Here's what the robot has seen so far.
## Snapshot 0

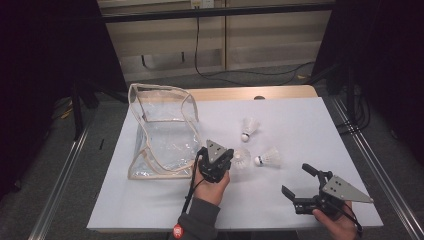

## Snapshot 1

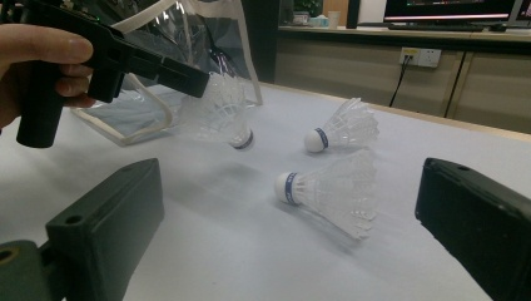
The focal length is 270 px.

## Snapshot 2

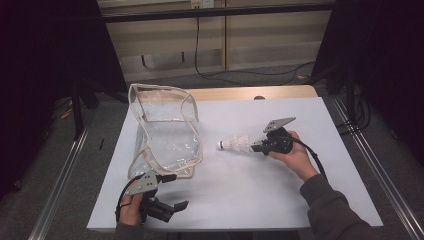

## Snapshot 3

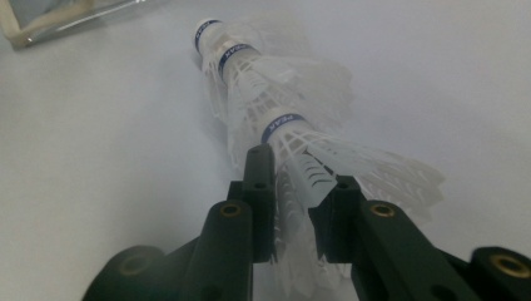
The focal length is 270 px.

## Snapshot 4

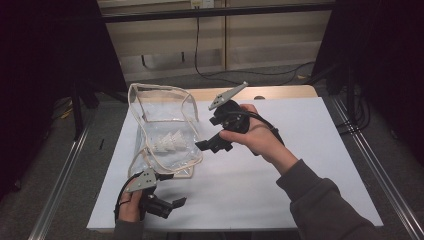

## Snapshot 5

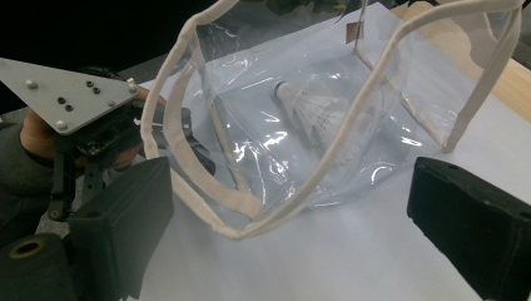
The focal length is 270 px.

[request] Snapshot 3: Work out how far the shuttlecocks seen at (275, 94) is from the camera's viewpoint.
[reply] Roughly 13.6 centimetres.
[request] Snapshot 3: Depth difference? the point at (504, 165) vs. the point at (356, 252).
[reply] My estimate is 6.7 centimetres.
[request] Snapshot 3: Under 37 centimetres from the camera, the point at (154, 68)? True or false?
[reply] true
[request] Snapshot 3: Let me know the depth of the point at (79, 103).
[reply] The depth is 17.2 centimetres.
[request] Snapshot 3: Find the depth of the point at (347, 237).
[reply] The point at (347, 237) sits about 7.4 centimetres away.
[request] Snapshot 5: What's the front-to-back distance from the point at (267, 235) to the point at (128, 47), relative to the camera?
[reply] Close to 103.2 centimetres.
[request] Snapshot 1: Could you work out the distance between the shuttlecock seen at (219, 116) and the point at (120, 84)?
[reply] About 8.4 centimetres.
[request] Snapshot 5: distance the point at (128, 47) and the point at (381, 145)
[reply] Just about 136.9 centimetres.
